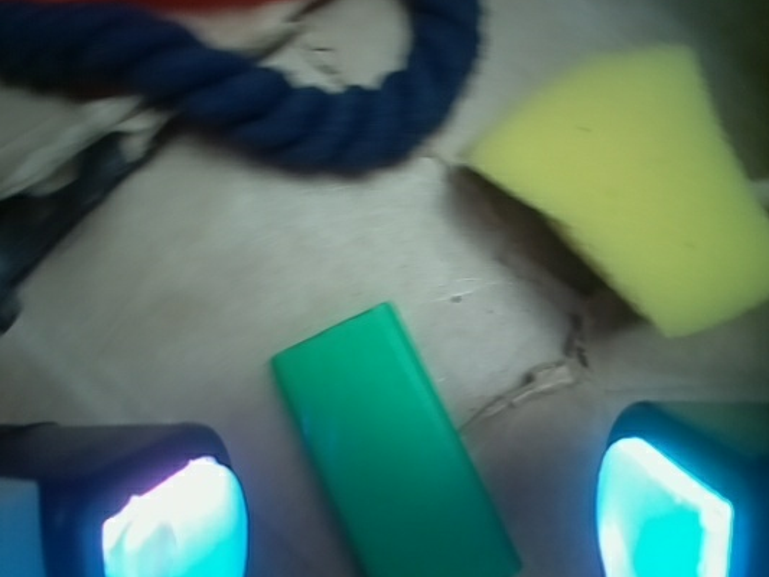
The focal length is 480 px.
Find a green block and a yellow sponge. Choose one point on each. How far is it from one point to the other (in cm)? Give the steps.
Green block: at (397, 473), depth: about 9.6 cm
Yellow sponge: at (619, 150), depth: about 8.5 cm
Difference across the image: about 7.5 cm
Depth difference = 9.6 - 8.5 = 1.1 cm
Straight-line distance = sqrt(difference across the image^2 + depth difference^2) = sqrt(7.5^2 + 1.1^2) = 7.6 cm
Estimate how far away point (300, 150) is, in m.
0.104
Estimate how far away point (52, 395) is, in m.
0.104
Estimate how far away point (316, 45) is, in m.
0.116
